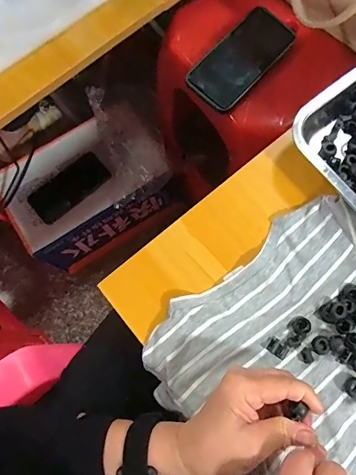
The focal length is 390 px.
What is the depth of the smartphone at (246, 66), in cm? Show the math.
Opposite edges: (278, 19), (202, 98)
True span across the view ≈ 15.0 cm
Apparent span = √((278 − 202)² + (98 − 19)²) = 110 px
Depth = focal length × true span / apparent span = 390 × 15.0 / 110 = 53.2 cm
